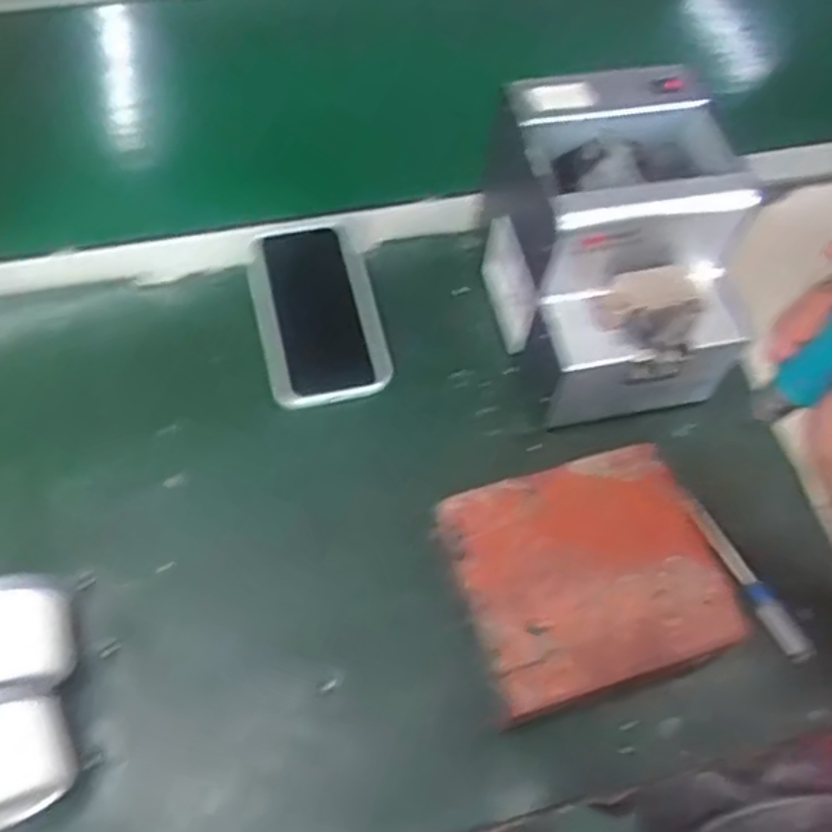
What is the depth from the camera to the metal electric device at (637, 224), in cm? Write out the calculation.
Edge pixels: (622, 68), (622, 415)
Physical size across the view ≈ 23.0 cm
Size in pixels = 415 - 68 = 347 px
Focal length ≈ 840 px
Depth = focal length * physical size / size in pixels = 840 * 23.0 / 347 = 55.7 cm
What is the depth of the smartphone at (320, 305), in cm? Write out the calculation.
Edge pixels: (300, 229), (337, 402)
Physical size across the view ≈ 12.5 cm
Size in pixels = sqrt((337 - 300)^2 + (402 - 229)^2) = 177 px
Depth = focal length * physical size / size in pixels = 840 * 12.5 / 177 = 59.3 cm
